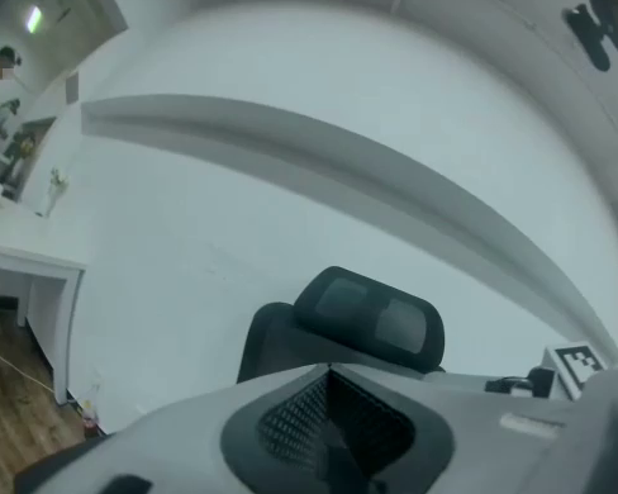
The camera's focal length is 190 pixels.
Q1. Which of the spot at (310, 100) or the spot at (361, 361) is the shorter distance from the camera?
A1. The spot at (361, 361)

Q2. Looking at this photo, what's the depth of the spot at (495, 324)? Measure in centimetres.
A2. 47.3 centimeters

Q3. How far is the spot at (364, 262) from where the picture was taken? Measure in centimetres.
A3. 54.2 centimeters

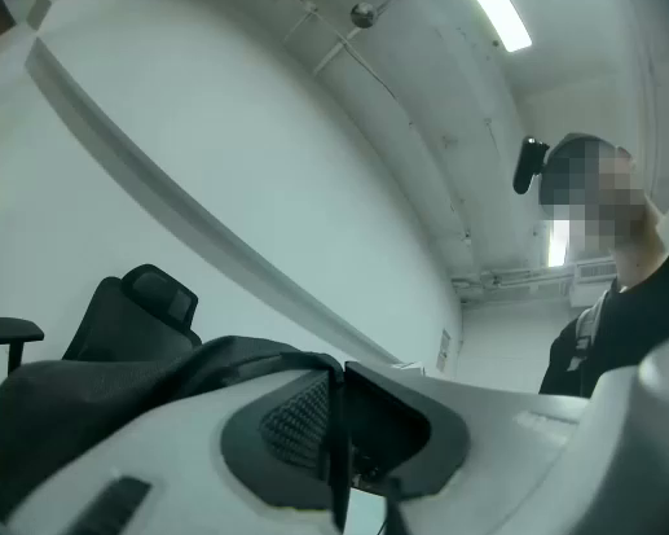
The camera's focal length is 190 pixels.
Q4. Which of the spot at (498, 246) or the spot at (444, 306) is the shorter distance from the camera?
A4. The spot at (498, 246)

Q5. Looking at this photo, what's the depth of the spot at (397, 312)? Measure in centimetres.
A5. 159.6 centimeters

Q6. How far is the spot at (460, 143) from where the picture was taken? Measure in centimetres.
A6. 128.5 centimeters

